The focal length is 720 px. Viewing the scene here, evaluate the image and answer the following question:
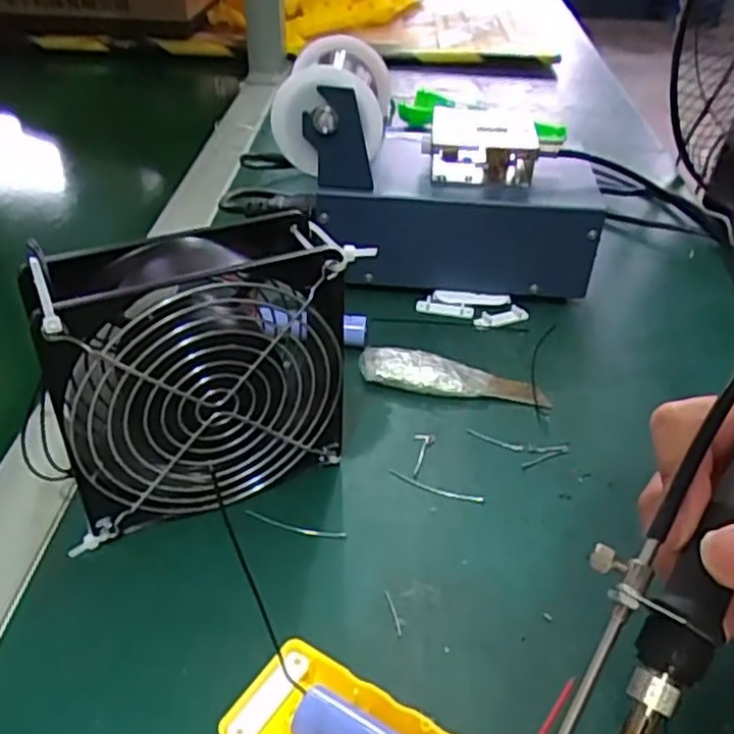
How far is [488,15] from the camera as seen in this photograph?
3.144 feet

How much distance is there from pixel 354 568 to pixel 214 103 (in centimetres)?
87.2

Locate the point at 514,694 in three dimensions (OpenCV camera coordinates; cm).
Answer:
(5.6, 12.4, 27.3)

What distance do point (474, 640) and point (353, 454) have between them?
114 mm

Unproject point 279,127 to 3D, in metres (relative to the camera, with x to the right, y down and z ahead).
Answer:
(-0.052, -0.143, 0.432)

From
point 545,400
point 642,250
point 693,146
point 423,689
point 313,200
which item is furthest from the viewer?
point 693,146

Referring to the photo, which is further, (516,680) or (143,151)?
(143,151)

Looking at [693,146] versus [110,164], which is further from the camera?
[110,164]

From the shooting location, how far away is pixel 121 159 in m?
1.150

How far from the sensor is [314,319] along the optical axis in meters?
0.299

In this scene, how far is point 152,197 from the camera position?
1238mm

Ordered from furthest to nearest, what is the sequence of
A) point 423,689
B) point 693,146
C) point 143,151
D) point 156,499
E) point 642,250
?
point 143,151, point 693,146, point 642,250, point 156,499, point 423,689

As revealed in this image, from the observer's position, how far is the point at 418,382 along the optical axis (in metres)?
0.402

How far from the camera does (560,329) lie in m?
0.458

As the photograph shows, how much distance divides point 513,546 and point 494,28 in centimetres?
79.3

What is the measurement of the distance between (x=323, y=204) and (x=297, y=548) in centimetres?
22.5

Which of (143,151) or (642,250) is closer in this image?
(642,250)

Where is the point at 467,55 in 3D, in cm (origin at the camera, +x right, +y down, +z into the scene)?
(12.9, -40.1, 92.8)

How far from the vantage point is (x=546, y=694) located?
0.892 ft

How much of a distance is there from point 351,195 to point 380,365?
114mm

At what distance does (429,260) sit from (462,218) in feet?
0.112

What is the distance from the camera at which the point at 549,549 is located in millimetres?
325

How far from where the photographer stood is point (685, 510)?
221 mm
